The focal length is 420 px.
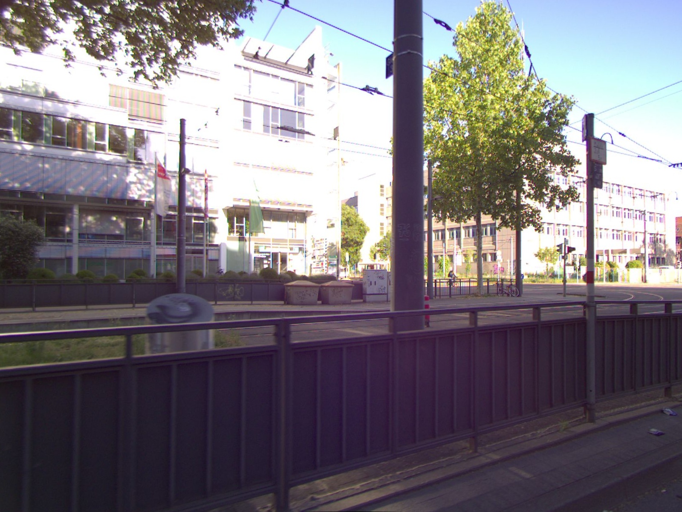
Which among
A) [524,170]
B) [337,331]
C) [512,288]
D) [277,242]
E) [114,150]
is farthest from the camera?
[277,242]

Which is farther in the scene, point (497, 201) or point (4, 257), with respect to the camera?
point (4, 257)

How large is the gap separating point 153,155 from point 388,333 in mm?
26005

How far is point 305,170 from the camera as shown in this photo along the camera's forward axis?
140ft

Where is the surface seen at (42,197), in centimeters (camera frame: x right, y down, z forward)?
(-2279, -430, 3294)

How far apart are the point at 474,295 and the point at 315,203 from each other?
78.9ft

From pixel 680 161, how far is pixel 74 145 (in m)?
38.2

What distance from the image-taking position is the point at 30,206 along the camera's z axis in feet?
124

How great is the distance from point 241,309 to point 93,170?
2846cm

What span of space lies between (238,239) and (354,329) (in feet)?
108

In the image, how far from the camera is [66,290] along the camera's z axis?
1425cm

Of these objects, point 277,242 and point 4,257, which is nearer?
point 4,257

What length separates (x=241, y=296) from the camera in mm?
16995

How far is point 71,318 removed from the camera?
33.5ft

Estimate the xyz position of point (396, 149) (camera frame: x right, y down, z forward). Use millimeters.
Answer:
(480, -884, 3613)

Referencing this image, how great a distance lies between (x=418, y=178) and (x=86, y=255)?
3823cm

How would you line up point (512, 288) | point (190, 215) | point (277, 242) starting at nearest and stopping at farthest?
point (512, 288) < point (190, 215) < point (277, 242)

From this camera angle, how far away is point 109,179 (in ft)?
113

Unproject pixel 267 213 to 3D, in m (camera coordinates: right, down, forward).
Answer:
(-7.47, -4.19, 43.08)

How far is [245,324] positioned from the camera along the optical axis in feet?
37.2

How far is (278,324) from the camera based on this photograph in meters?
11.2

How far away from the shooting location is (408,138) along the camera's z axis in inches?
144
